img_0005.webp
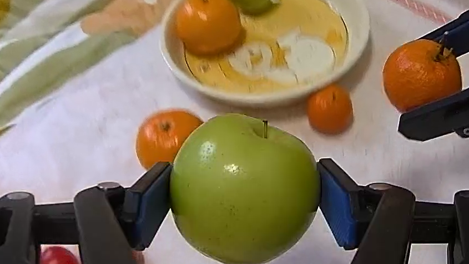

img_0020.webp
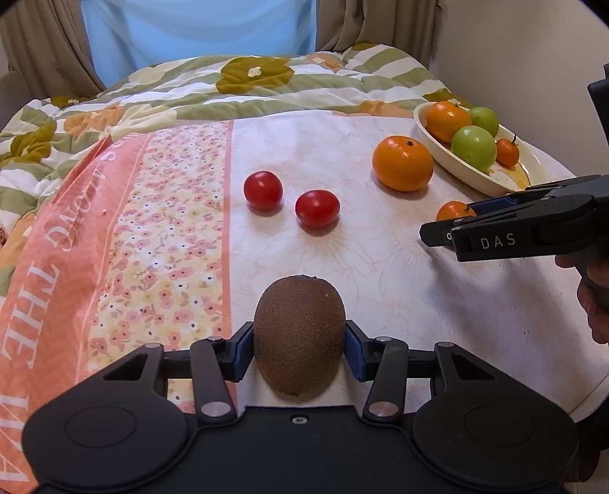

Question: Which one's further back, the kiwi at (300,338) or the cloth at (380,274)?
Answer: The cloth.

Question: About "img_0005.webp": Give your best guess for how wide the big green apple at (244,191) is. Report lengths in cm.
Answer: 4.9 cm.

